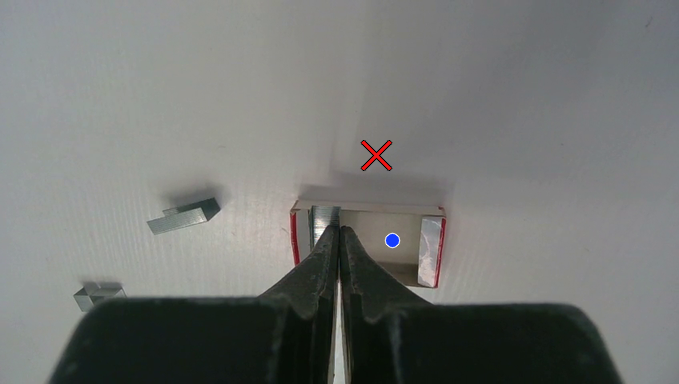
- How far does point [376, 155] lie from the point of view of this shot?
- Around 148 millimetres
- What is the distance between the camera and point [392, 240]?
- Around 160 millimetres
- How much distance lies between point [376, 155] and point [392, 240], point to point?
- Around 41 millimetres
